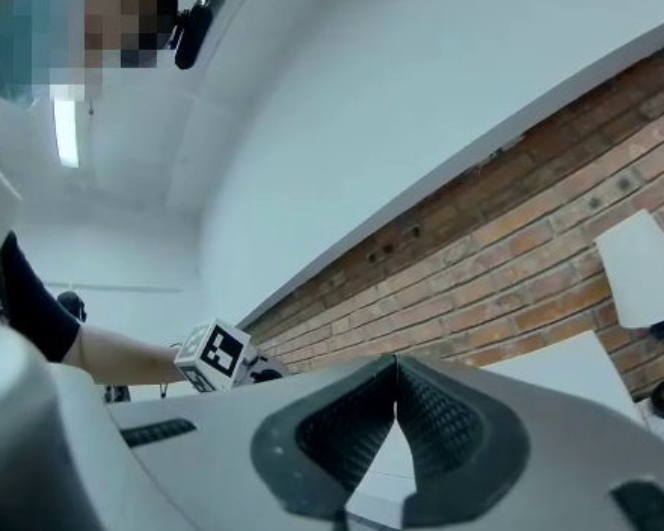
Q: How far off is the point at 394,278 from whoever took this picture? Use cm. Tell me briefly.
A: Relative to the camera, the point at 394,278 sits at a depth of 71.3 cm.
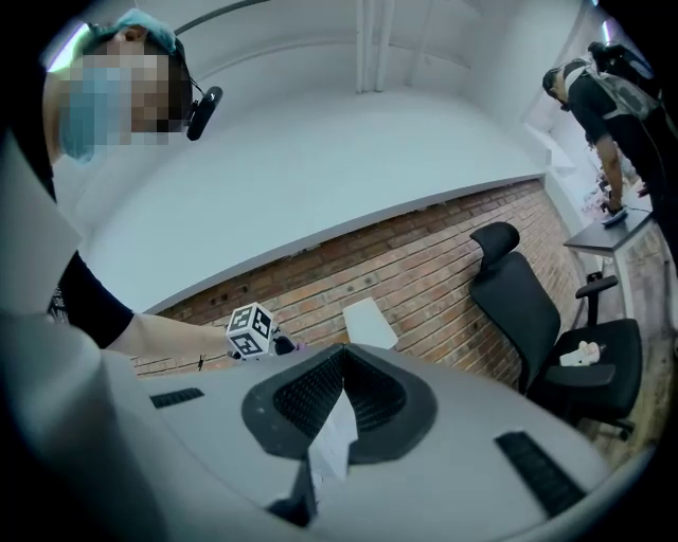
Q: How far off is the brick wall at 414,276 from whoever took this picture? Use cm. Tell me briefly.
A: Relative to the camera, the brick wall at 414,276 sits at a depth of 68.5 cm.
